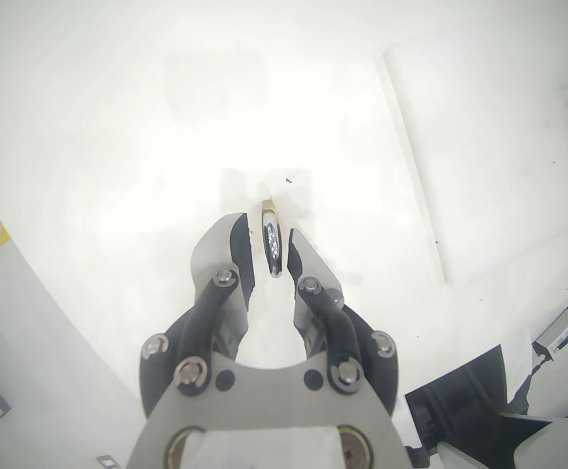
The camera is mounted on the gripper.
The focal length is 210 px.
If you stretched a string from the spot at pixel (272,241) straight to the point at (172,94), how long would it be?
around 12.5 centimeters
what is distance of the spot at pixel (272,241) to the camera
around 11.7 centimeters
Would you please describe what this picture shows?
A two-jawed grey and black gripper is open around a small, narrow, shiny object with a tan tip on a pale surface, with dark equipment at the lower right.
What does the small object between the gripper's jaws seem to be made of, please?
Most of it seems to be made of shiny, polished metal.
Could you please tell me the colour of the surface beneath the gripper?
White
